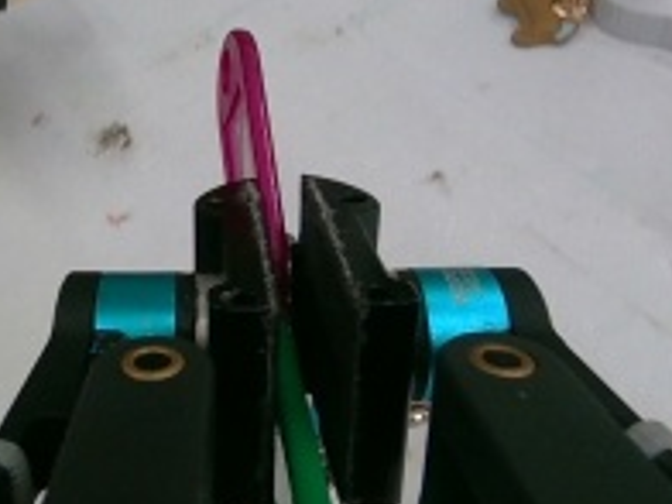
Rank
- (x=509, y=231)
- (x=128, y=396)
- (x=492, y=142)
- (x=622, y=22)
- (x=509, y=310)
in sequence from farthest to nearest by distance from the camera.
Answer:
(x=622, y=22) → (x=492, y=142) → (x=509, y=231) → (x=509, y=310) → (x=128, y=396)

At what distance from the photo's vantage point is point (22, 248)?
316 mm

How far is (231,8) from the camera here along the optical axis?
0.41 m

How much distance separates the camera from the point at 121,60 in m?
0.40

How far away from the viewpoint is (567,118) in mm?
323

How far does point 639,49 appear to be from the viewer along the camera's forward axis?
34.3 centimetres

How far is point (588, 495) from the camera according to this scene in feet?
0.19

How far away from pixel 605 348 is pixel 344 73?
0.573 feet

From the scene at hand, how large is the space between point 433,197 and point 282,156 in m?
0.07

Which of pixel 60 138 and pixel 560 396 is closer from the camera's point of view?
pixel 560 396

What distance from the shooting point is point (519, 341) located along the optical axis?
0.08 meters

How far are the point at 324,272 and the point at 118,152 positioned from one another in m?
0.28

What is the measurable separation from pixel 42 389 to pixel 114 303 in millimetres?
15

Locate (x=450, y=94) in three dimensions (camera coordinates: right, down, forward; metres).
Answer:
(0.049, -0.071, 0.342)

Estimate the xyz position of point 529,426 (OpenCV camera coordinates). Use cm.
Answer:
(1.6, 1.4, 6.6)

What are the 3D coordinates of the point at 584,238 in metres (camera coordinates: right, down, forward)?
(0.086, -0.005, 0.285)

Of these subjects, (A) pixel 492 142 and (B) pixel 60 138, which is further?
(B) pixel 60 138

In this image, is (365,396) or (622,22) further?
(622,22)

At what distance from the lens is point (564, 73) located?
34.1 centimetres

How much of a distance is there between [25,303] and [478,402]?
0.878 feet

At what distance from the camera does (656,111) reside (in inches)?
12.56

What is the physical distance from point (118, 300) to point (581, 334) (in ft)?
0.67

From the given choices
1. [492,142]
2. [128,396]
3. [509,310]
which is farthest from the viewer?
[492,142]
